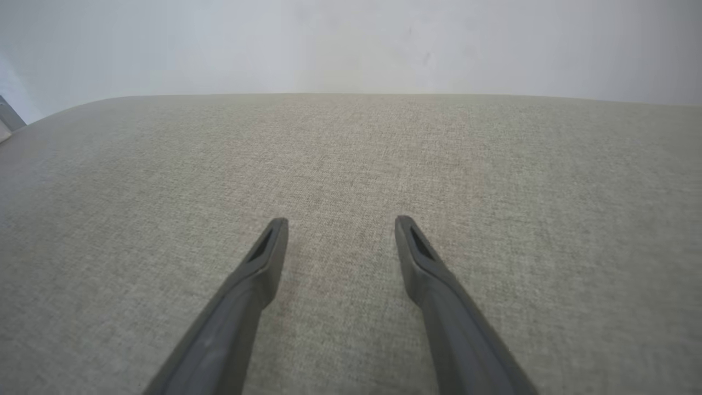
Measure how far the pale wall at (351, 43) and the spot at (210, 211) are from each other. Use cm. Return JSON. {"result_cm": 37.6}
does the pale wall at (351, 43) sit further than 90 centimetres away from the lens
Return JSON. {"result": false}
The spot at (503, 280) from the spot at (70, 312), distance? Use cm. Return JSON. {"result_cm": 17.6}
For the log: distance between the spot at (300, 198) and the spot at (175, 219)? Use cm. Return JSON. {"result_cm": 6.8}
